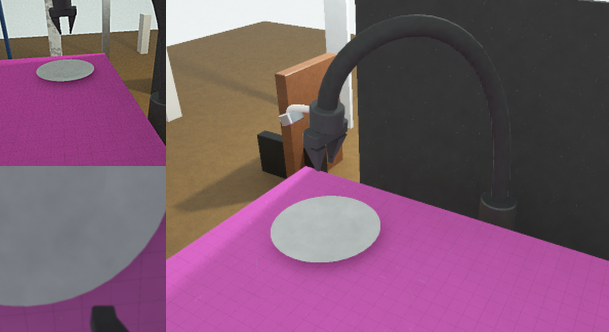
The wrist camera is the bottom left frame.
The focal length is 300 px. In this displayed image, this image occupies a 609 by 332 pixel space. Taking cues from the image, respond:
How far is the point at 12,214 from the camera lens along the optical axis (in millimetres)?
256

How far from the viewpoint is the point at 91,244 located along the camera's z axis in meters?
0.279

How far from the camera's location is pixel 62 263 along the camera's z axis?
28.4 centimetres

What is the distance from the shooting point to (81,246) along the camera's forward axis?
0.280 meters

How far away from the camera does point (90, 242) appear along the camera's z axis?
27.8 cm
